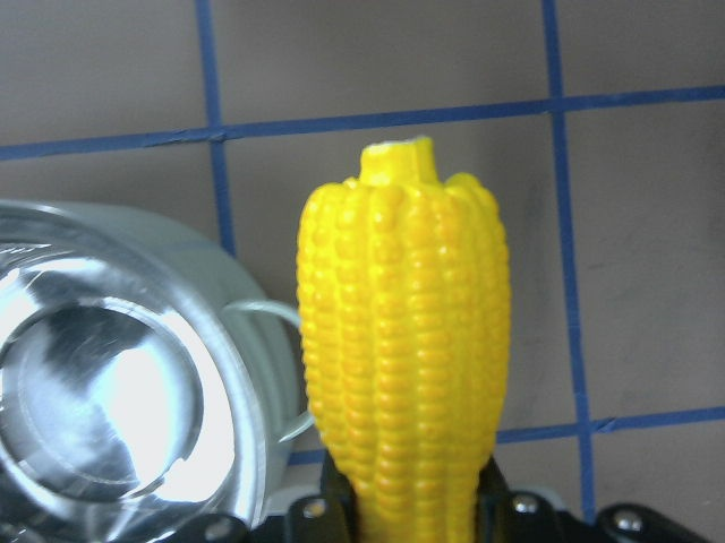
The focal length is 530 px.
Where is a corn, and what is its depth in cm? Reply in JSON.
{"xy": [402, 341], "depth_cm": 10.7}
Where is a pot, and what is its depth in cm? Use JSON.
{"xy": [114, 386], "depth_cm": 34.7}
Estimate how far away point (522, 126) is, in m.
0.38
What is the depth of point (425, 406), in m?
0.11
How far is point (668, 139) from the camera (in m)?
0.38
